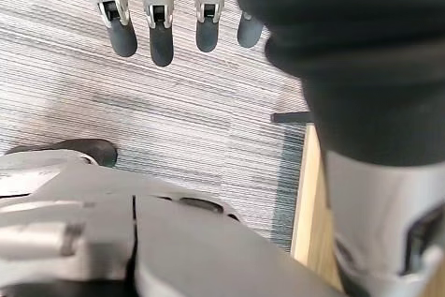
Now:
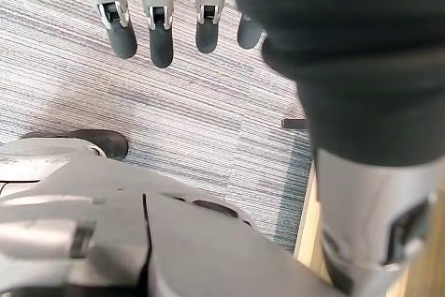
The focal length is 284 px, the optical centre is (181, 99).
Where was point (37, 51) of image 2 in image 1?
[16, 64]
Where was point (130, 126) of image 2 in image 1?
[117, 132]
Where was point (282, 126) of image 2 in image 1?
[272, 121]
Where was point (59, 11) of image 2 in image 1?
[35, 22]
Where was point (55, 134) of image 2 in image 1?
[41, 147]
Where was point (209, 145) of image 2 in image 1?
[200, 145]
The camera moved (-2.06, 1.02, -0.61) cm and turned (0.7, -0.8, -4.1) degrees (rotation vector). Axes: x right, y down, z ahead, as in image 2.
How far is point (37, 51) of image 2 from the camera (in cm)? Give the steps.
In image 1: (16, 64)
Lens distortion: small
Corrected for the turn = (16, 64) rotated by (-0.7, 0.8, 4.1) degrees = (24, 56)
Shift in x = 24 - 37 = -13 px
Pixels from centre = 24 - 181 = -157 px
Depth = (focal length * move right - pixels from centre * move ahead) / shift = (284 * (-2.06) - (-157) * (-0.61)) / (-13) = (-585.04 - 95.77) / (-13) = -680.81 / (-13) = 52.4 cm
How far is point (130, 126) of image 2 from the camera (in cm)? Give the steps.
In image 1: (117, 132)
Lens distortion: small
Corrected for the turn = (117, 132) rotated by (-0.7, 0.8, 4.1) degrees = (119, 131)
Shift in x = 119 - 130 = -11 px
Pixels from centre = 119 - 181 = -62 px
Depth = (focal length * move right - pixels from centre * move ahead) / shift = (284 * (-2.06) - (-62) * (-0.61)) / (-11) = (-585.04 - 37.82) / (-11) = -622.86 / (-11) = 56.6 cm
